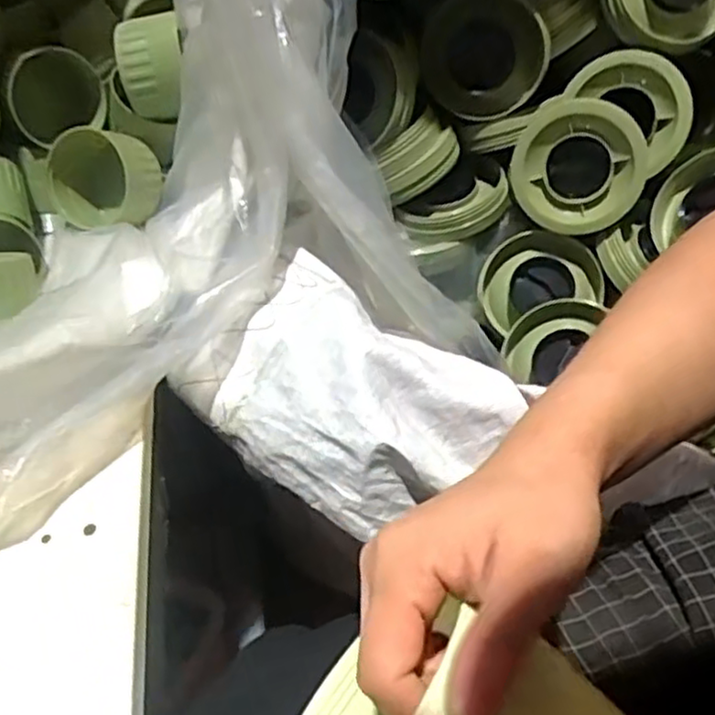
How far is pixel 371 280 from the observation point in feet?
2.378

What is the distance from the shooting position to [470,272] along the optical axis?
2.789ft

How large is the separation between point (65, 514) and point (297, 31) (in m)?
0.425

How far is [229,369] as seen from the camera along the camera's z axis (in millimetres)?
626

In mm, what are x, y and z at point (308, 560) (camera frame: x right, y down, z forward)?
(-70, 293, 1028)

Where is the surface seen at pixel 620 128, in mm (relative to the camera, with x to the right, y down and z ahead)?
(274, -239, 759)

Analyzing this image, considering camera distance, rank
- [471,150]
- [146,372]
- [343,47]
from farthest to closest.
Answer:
1. [471,150]
2. [343,47]
3. [146,372]

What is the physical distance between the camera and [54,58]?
71.0 cm

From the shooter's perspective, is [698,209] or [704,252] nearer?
[704,252]

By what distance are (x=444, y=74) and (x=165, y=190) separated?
0.319 m

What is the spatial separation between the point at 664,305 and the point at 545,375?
1.251 ft

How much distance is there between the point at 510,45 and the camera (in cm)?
77.1

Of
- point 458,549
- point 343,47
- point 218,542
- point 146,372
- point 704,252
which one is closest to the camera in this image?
point 458,549

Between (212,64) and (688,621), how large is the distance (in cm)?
53.1

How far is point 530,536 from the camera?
25.8 centimetres

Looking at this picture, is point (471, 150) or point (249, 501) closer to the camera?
point (471, 150)

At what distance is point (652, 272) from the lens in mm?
395

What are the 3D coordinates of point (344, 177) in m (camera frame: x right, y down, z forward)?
(-0.011, -0.149, 0.596)

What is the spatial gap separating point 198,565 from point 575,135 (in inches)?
27.98

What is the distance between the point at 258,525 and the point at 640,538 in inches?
25.74

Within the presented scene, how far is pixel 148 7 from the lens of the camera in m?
0.713

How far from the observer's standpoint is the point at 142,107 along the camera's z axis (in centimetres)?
71.6

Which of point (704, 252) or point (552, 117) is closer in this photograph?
point (704, 252)
